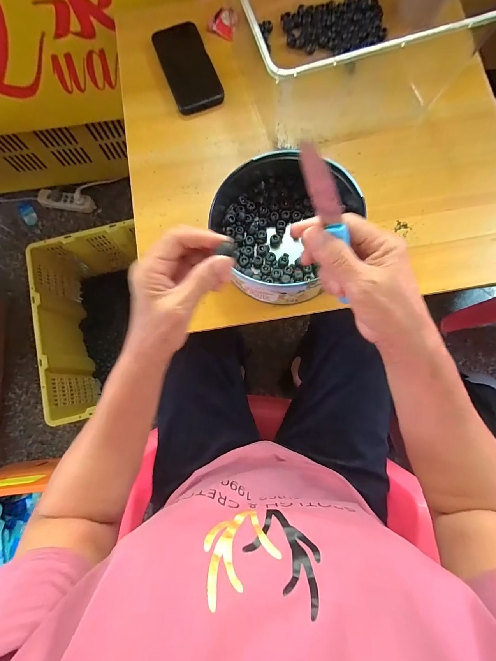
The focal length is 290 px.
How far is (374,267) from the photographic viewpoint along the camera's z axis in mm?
230

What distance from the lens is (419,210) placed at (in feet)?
1.436

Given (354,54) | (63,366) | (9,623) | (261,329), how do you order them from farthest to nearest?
(261,329)
(63,366)
(354,54)
(9,623)

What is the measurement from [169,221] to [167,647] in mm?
449

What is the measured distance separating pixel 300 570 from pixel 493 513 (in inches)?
7.75

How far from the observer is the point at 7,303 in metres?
0.939

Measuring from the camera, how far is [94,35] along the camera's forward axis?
1.842ft

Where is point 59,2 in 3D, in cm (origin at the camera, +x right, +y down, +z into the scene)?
(-33.2, -57.7, 50.9)

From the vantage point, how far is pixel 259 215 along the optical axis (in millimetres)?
429

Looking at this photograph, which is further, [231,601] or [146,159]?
[146,159]

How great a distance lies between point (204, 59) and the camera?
0.475m

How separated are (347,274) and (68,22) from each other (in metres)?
0.736

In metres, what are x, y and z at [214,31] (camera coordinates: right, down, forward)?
(-0.056, -0.503, 0.487)

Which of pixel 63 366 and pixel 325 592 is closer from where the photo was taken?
pixel 325 592

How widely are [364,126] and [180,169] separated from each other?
0.996 feet

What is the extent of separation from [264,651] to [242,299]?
1.129 feet

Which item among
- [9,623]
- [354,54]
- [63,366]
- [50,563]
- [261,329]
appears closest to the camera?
[9,623]

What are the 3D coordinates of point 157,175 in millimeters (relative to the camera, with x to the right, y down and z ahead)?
(-143, -246, 458)

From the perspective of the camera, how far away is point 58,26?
0.540 meters

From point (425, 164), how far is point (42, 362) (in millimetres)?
883

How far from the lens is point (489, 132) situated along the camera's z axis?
44.6 centimetres

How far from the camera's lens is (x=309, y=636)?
0.164 m

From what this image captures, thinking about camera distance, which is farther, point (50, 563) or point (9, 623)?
point (50, 563)
